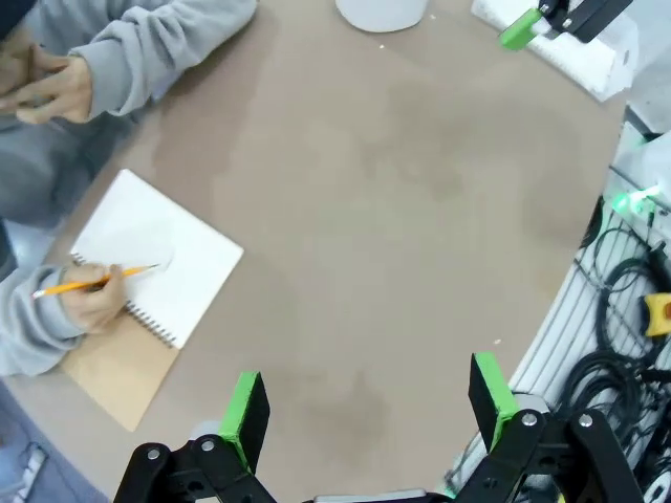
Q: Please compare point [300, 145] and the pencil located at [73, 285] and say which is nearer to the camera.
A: pencil located at [73, 285]
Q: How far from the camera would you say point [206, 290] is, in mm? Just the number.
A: 423
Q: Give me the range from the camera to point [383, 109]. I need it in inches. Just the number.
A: 18.3
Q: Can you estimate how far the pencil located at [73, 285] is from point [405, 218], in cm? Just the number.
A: 39.1
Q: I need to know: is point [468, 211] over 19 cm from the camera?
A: Yep.
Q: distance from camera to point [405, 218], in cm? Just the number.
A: 44.1
